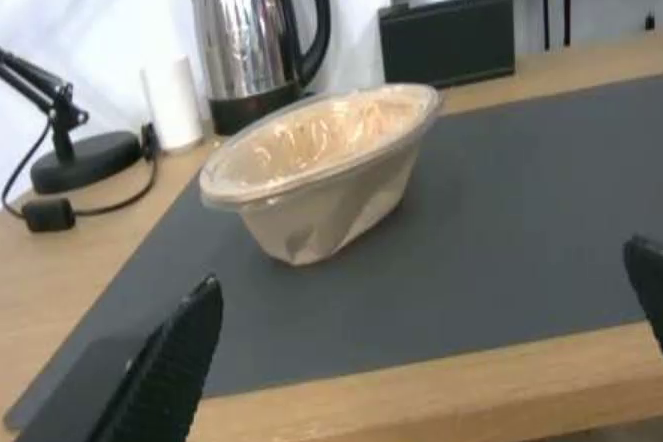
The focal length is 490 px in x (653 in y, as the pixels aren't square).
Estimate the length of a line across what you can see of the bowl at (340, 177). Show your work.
Actual span ≈ 12.6 cm
Edge pixels: (292, 105), (372, 225)
Apparent span = √((372 - 292)² + (225 - 105)²) = 144 px
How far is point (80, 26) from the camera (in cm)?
83.3
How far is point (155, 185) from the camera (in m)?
0.60
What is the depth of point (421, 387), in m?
0.24
